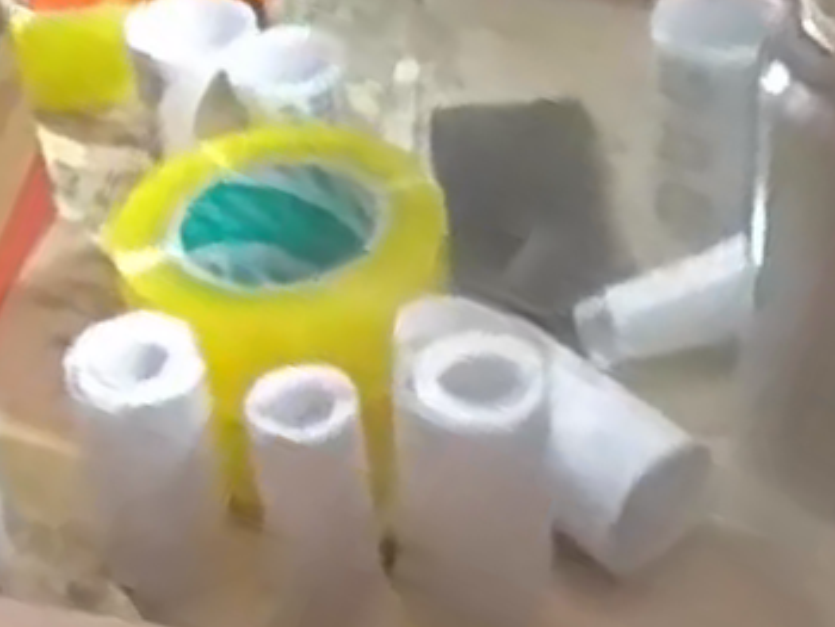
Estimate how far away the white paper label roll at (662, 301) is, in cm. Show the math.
Edge pixels: (580, 349), (754, 278)
True size ≈ 7.4 cm
Size in the image = √((754 - 580)² + (349 - 278)²) = 188 px
Focal length ≈ 1770 px
Depth = focal length · true size / size in the image = 1770 · 7.4 / 188 = 69.7 cm
